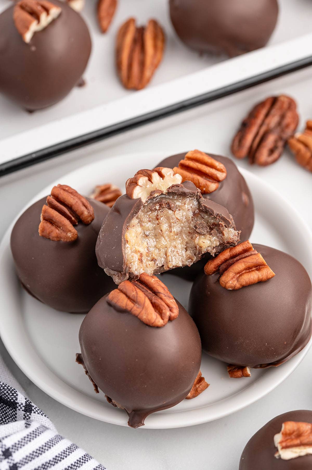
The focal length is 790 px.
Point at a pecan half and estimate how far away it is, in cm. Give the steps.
Location: (138, 52)
Edges: (131, 88), (149, 19)
Size in pixels = sqrt((149 - 131)^2 + (88 - 19)^2) = 71 px
Real size ≈ 2.6 cm
Depth = focal length * real size / size in pixels = 790 * 2.6 / 71 = 28.9 cm
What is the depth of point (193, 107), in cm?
27.4
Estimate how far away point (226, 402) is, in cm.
21.8
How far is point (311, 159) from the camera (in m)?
0.270
